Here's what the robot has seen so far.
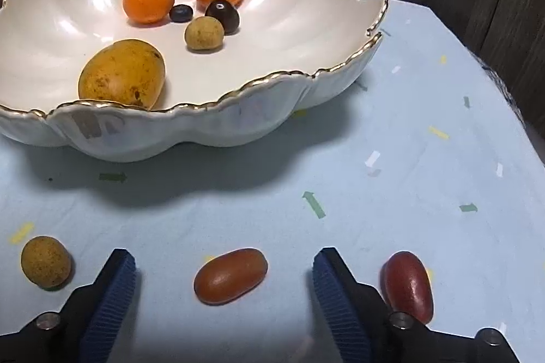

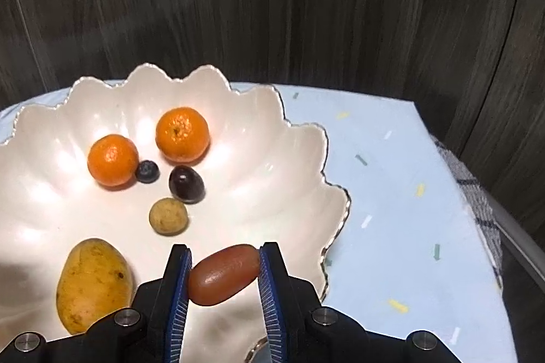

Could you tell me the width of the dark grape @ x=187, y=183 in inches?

1.1 in

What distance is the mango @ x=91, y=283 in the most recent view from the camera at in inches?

7.1 in

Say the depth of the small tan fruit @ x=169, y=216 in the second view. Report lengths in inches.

9.2 in

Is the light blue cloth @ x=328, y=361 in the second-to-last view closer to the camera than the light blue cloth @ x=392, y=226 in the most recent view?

yes

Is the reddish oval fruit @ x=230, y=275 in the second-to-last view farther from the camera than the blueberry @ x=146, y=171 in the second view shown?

no

